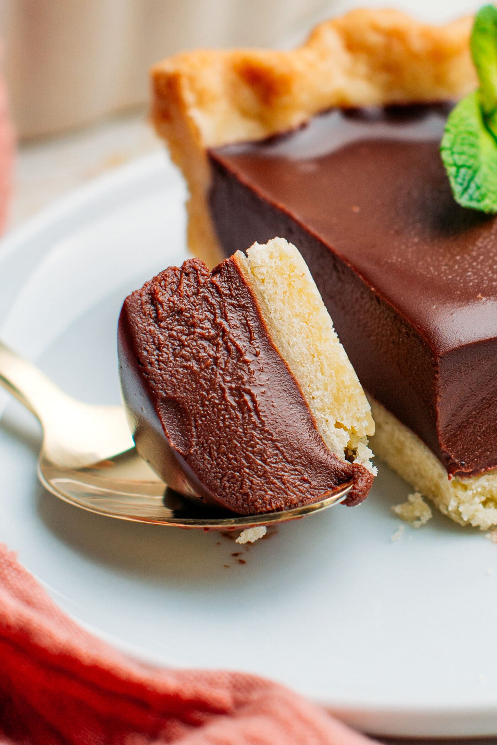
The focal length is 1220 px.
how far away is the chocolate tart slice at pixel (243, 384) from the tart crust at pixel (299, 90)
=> 88 mm
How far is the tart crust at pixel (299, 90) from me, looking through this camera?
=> Depth: 251 mm.
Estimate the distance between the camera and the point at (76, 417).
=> About 218 mm.
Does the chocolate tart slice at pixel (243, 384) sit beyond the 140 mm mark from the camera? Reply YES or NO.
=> YES
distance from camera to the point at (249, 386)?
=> Looks like 188 mm.
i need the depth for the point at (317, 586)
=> The depth is 195 mm.
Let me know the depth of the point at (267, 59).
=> About 251 mm.
